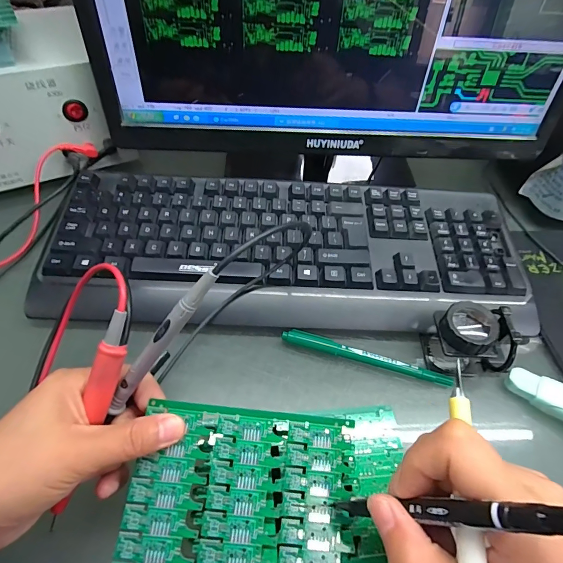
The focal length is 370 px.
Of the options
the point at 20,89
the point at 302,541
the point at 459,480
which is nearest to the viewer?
the point at 459,480

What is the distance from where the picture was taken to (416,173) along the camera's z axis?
52.2 cm

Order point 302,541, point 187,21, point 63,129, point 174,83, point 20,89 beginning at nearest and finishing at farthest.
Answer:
1. point 302,541
2. point 187,21
3. point 20,89
4. point 63,129
5. point 174,83

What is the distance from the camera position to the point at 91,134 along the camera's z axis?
0.403m

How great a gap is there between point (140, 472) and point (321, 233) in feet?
0.780

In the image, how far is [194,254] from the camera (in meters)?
0.329

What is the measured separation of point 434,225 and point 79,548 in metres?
0.375

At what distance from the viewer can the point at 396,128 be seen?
37.1 centimetres

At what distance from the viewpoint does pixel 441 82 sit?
342 mm

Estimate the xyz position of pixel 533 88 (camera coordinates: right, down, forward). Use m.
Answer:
(0.237, -0.181, 0.348)

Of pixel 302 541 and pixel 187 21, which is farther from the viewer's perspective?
pixel 187 21

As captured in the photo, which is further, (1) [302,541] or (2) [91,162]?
(2) [91,162]

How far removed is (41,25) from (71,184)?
6.40 inches

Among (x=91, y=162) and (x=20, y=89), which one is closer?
(x=20, y=89)

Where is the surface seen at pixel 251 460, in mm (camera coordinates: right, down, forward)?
(-18, 106, 221)

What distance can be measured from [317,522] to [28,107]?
1.398 feet

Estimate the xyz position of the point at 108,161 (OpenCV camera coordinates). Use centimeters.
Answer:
(-20.1, -14.0, 43.3)

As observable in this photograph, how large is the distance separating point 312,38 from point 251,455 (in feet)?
1.073

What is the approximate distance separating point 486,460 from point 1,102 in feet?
1.507

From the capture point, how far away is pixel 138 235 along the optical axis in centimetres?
33.7

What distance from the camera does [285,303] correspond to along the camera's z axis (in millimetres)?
320

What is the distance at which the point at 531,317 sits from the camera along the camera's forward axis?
0.335 metres

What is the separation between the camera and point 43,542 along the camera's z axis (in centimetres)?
22.3
